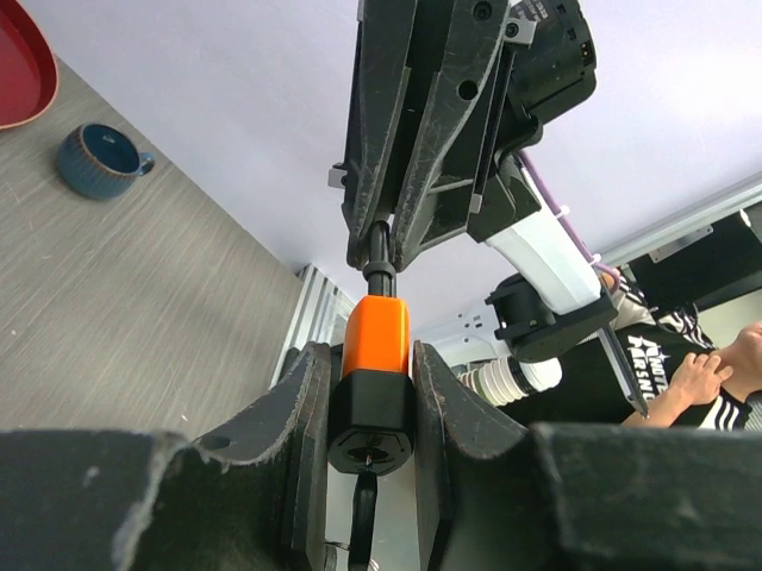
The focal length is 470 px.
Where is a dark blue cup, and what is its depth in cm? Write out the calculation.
Position in the image: (99, 161)
Opposite edges: (79, 192), (123, 133)
Apparent size = √((123 − 79)² + (192 − 133)²) = 74 px
Actual size ≈ 9.5 cm
Depth = focal length × actual size ÷ apparent size = 470 × 9.5 ÷ 74 = 60.3 cm
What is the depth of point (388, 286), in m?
0.156
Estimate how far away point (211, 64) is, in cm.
67.9
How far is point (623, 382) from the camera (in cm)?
90.8
